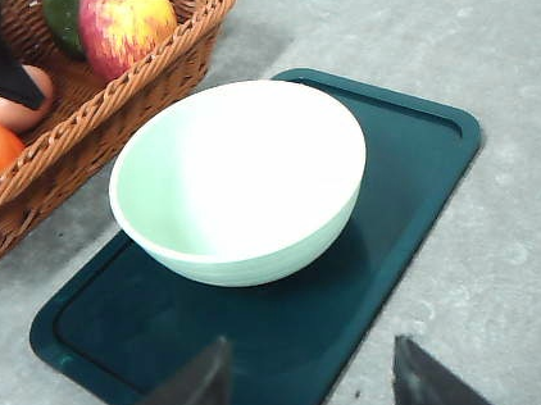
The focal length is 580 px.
the bowl at column 235, row 187 width - 0.130m.
deeper of the egg at column 18, row 117 and the tray at column 126, row 322 - The egg.
straight-line distance the bowl at column 235, row 187 to the egg at column 18, row 117 - 0.166m.
the bowl at column 235, row 187 range from camera - 0.356m.
